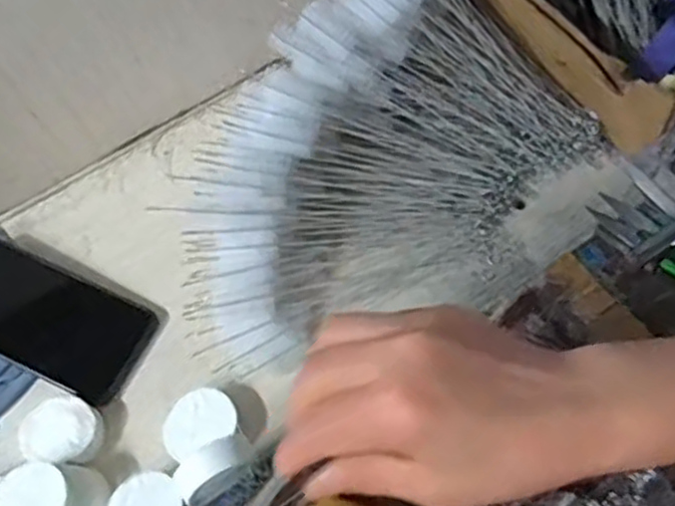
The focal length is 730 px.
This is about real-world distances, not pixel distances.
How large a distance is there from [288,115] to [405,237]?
12.4cm

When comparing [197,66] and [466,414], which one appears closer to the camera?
[466,414]

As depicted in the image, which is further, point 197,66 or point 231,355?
point 197,66

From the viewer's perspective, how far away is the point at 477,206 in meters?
0.55

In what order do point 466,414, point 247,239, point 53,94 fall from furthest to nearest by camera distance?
point 53,94
point 247,239
point 466,414

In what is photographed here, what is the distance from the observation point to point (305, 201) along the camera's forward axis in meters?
0.54

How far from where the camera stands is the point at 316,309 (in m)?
0.53

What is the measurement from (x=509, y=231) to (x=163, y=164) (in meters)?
0.30

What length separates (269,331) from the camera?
1.692ft

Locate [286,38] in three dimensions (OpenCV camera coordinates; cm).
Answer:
(-3.7, -15.6, 53.1)

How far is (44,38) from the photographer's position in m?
0.53

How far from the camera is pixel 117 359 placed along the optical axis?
58.9 centimetres

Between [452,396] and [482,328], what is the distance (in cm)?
4.0

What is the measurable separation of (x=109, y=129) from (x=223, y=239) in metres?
0.18

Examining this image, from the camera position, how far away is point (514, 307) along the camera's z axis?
45.1 cm

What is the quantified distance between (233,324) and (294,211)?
9.0cm

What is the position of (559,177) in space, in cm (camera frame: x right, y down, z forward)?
(17.6, -6.0, 56.9)

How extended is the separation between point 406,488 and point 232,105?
1.101ft

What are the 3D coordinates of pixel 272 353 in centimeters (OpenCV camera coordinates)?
(-4.5, 7.1, 51.8)

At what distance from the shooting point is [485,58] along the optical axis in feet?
1.80

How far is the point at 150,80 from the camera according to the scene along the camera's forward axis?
0.60 m

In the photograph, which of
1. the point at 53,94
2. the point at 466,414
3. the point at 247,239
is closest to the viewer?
the point at 466,414

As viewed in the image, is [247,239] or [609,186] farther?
[609,186]
